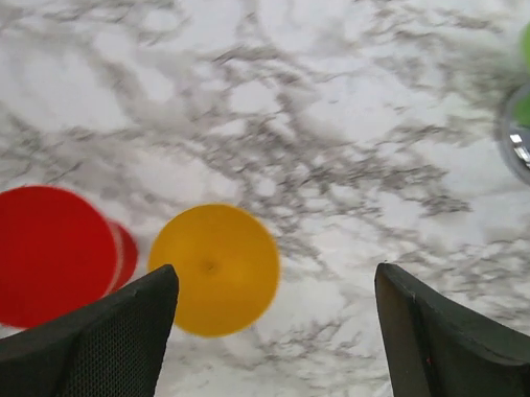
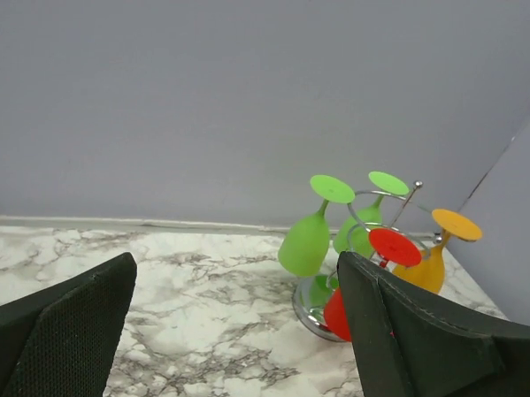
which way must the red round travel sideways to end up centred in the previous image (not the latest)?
Right.
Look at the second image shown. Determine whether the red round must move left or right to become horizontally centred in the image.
Left.
